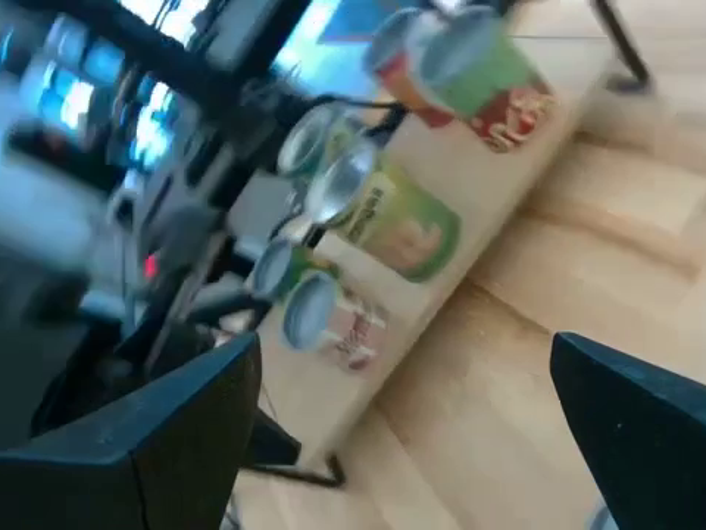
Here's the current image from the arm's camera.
The 3D distance between pixel (231, 399) and pixel (539, 83) comes to 0.330m.
Relative to the camera, pixel (636, 22) sits at a depth of 0.385m.
From the look of it, pixel (366, 336) is 0.366m from the camera.
distance from pixel (636, 22) to pixel (149, 345) is roughly 0.437m
The real-world distance between pixel (461, 467) and pixel (366, 336) is approximately 0.114m.
Of the two, pixel (461, 467) and pixel (231, 399), the one nearest the camera is pixel (231, 399).
